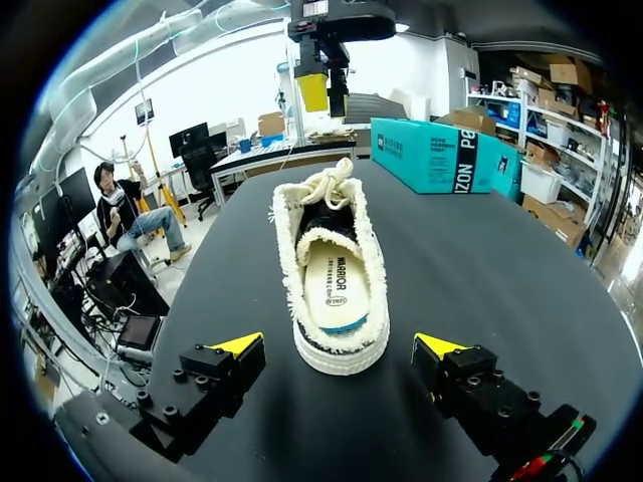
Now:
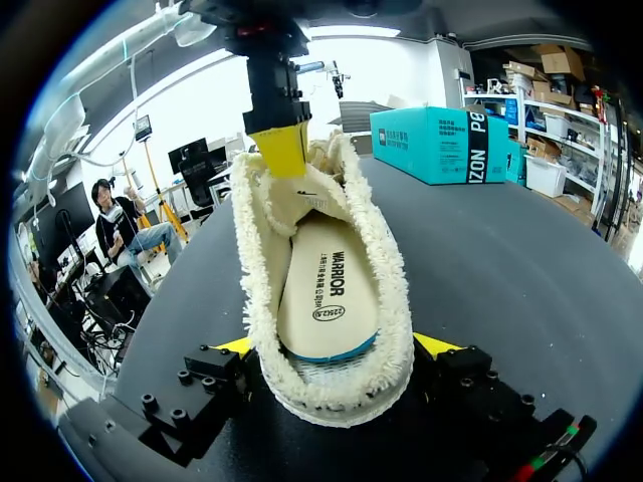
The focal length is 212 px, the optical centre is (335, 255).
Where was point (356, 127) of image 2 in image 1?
[358, 118]
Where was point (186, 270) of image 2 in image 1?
[209, 261]
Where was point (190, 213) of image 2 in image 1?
[188, 196]
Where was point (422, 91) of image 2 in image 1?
[426, 88]
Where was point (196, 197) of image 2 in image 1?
[195, 181]
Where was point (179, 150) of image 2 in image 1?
[180, 134]
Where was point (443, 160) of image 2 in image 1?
[431, 172]
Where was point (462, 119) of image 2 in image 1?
[453, 137]
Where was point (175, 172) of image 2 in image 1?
[175, 155]
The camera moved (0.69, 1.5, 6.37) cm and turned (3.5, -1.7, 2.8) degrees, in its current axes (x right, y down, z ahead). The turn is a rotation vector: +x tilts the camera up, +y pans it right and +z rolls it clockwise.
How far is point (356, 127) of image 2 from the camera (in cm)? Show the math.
Same point in image 1: (358, 118)
Lens distortion: too large to triangulate
Estimated depth ≈ 236.9 cm
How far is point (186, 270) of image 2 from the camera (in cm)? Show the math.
Same point in image 1: (209, 261)
Lens distortion: too large to triangulate
Estimated depth ≈ 21.1 cm
